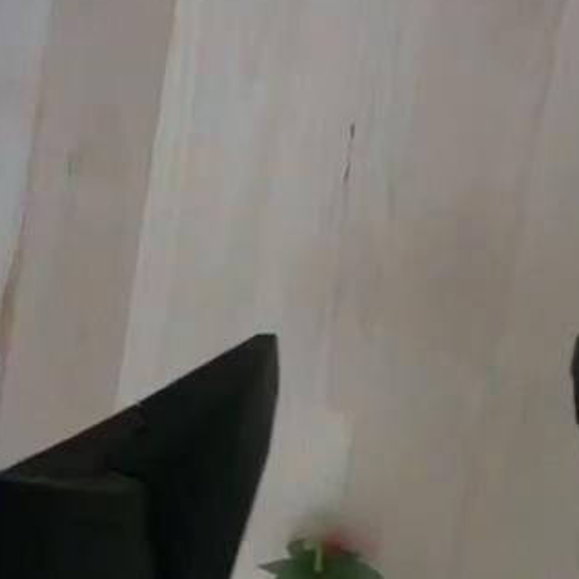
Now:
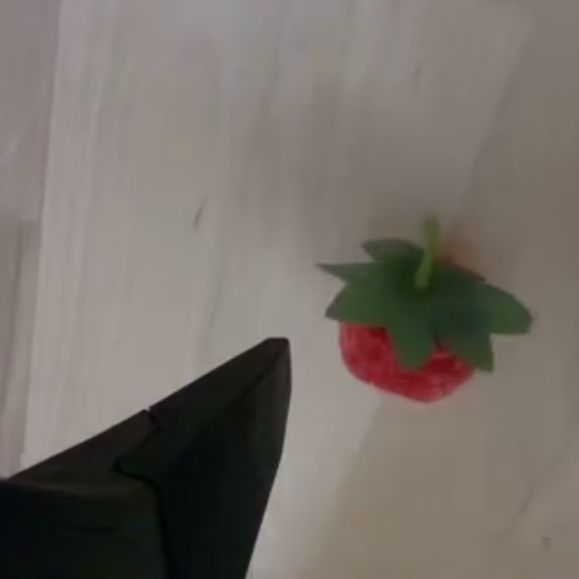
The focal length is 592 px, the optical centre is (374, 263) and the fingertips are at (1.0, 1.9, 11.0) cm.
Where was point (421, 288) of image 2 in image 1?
[318, 571]
